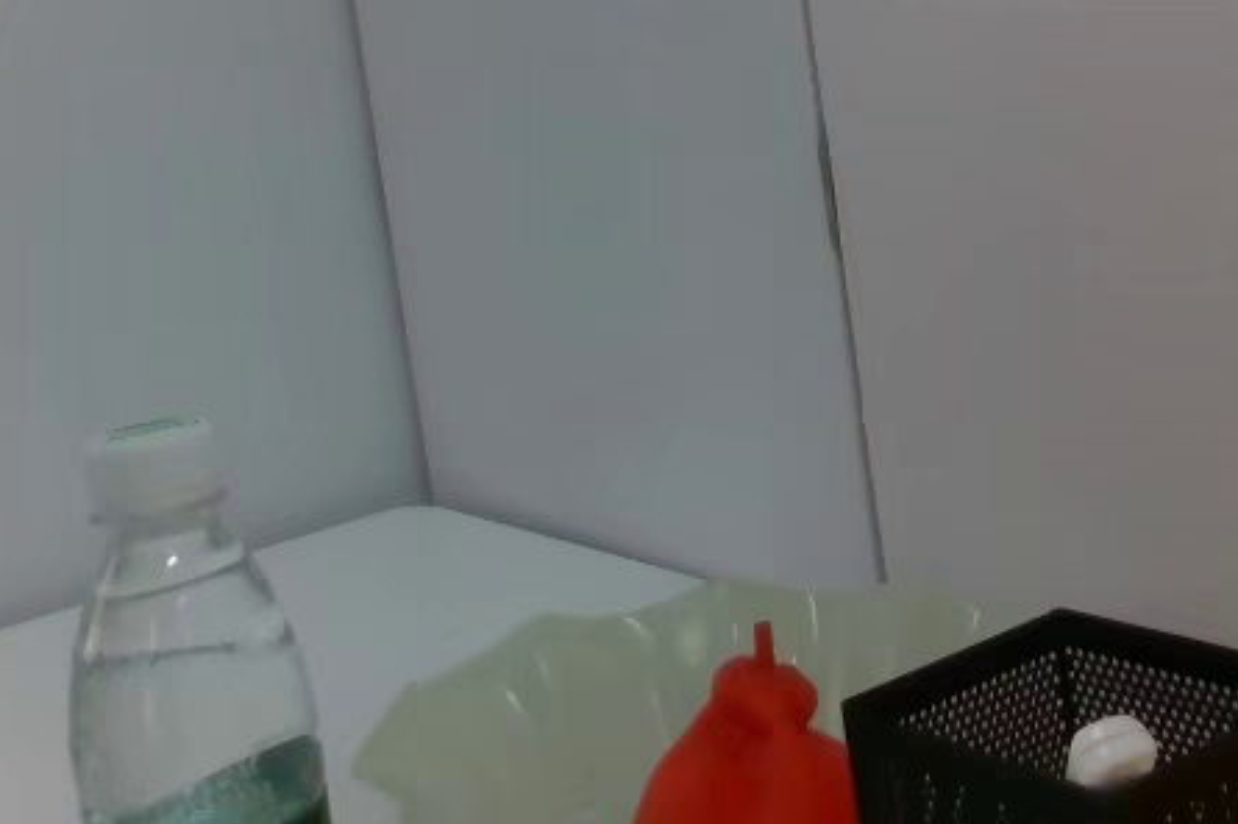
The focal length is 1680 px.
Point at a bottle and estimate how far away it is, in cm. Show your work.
Location: (190, 675)
Endpoints: (73, 666), (297, 637)
Apparent size = sqrt((297 - 73)^2 + (666 - 637)^2) = 226 px
Real size ≈ 5.4 cm
Distance from the camera = focal length * real size / apparent size = 1680 * 5.4 / 226 = 40.1 cm
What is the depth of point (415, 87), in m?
0.96
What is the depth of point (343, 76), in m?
1.01
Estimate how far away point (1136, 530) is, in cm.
59.2
